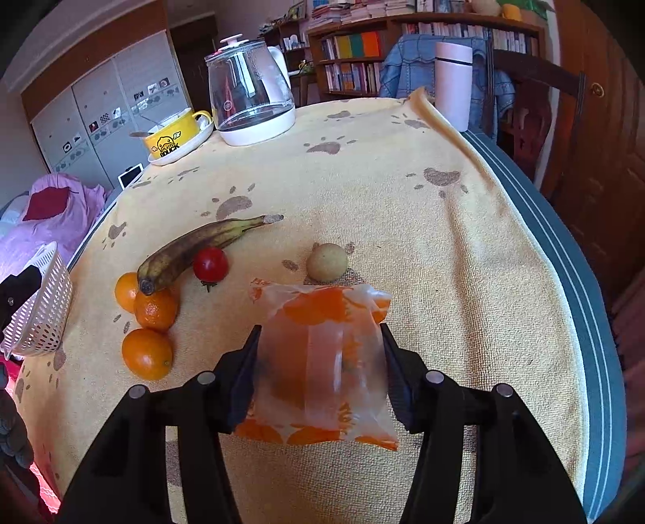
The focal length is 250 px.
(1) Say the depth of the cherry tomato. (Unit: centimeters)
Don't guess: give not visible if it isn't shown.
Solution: Around 17.8cm
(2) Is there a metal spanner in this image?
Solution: No
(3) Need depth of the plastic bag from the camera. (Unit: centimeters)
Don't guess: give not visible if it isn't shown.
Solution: Around 8.9cm
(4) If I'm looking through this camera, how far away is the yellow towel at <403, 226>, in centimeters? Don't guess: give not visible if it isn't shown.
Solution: Around 19.6cm
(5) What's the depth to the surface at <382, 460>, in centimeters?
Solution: Around 9.4cm
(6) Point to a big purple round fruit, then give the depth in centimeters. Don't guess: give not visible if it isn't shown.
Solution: not visible
